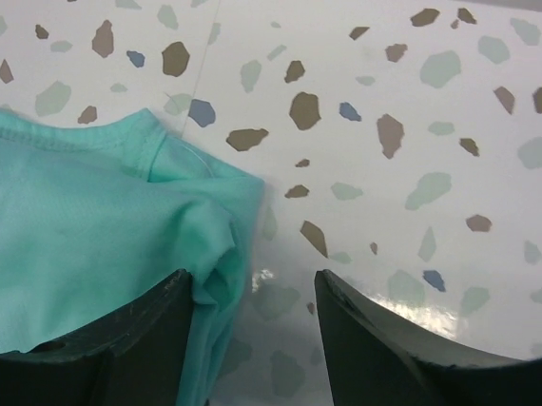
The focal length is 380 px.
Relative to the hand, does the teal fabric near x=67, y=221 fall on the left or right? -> left
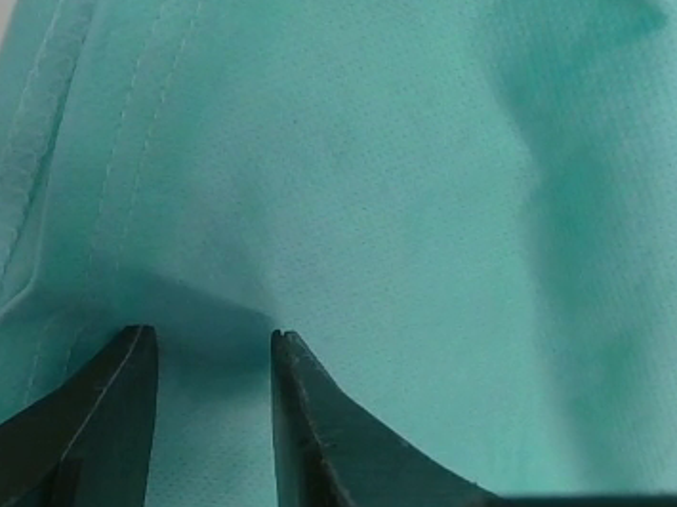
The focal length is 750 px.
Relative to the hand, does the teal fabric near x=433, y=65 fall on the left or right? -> right
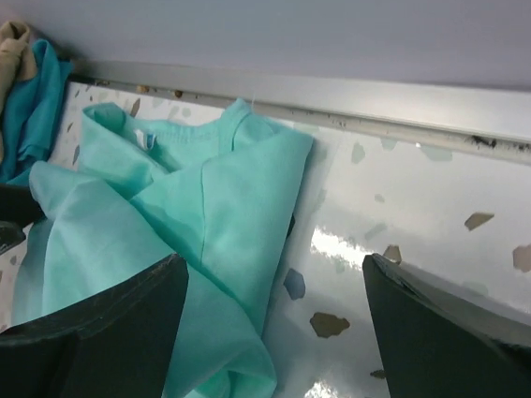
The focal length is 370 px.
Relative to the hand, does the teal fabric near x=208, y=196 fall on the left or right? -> left
